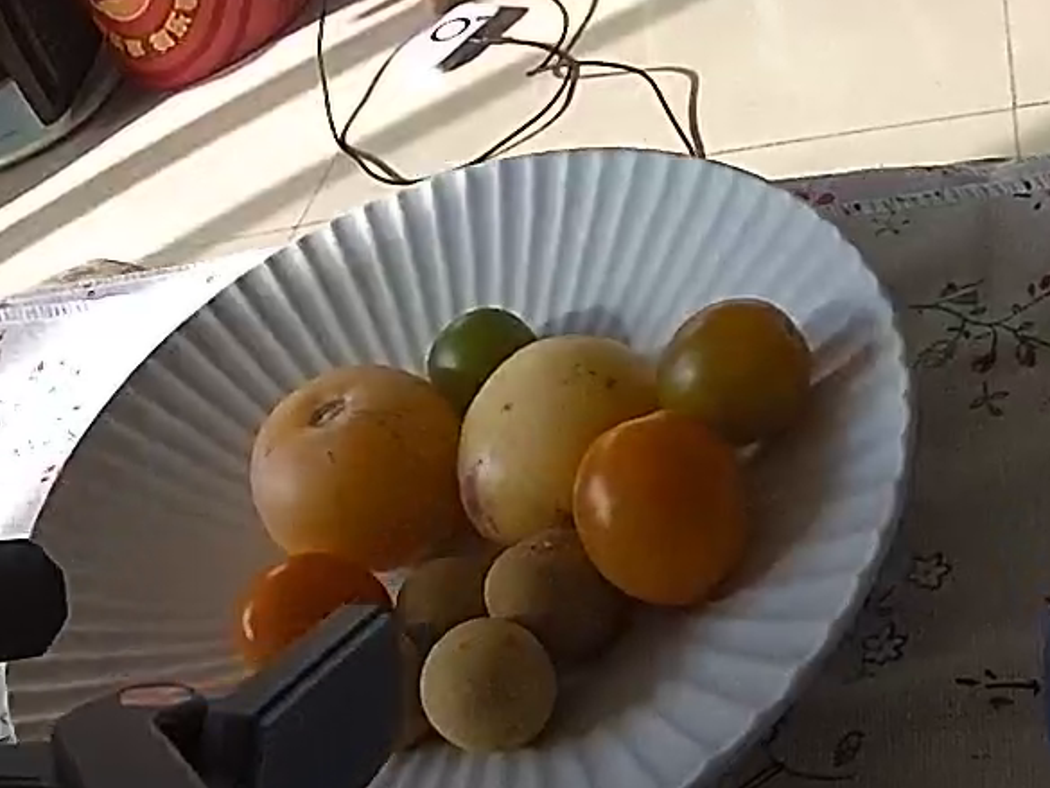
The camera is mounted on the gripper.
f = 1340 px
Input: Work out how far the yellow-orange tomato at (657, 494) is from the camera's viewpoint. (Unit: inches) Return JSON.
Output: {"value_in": 9.5}
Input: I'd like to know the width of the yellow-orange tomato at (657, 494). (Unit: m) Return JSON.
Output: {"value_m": 0.031}
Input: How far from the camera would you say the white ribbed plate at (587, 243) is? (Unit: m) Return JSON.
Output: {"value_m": 0.328}
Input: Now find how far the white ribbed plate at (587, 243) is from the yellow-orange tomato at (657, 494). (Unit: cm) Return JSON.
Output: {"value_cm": 10.3}
